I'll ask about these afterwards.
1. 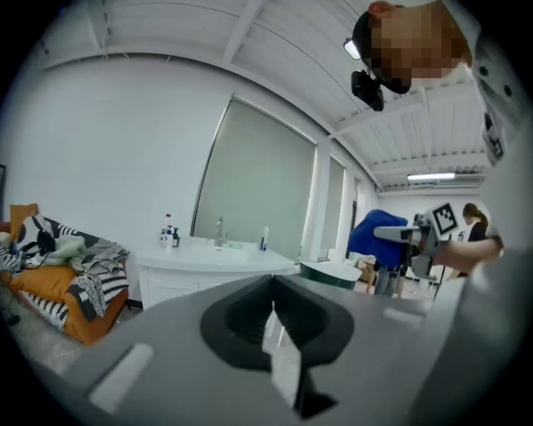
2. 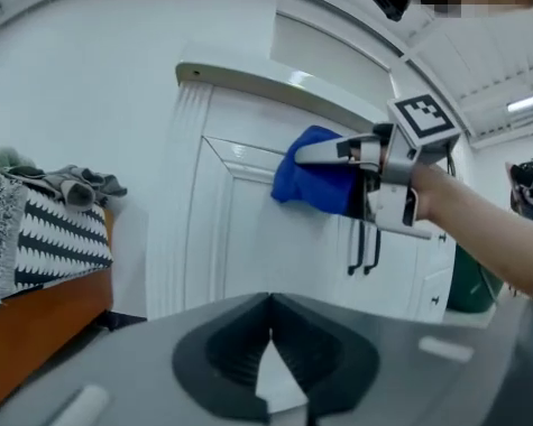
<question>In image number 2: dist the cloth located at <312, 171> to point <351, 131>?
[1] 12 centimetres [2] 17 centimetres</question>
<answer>2</answer>
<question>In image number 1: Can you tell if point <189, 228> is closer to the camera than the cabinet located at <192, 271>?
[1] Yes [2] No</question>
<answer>2</answer>
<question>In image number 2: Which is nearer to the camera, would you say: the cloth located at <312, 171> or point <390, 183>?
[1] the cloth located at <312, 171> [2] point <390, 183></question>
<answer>2</answer>
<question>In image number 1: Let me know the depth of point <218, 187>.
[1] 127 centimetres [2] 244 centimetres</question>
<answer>1</answer>
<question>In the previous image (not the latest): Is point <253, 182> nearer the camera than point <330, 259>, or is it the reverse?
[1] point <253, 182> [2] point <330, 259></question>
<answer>1</answer>
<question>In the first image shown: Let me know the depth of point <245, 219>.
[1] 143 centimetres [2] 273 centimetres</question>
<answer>1</answer>
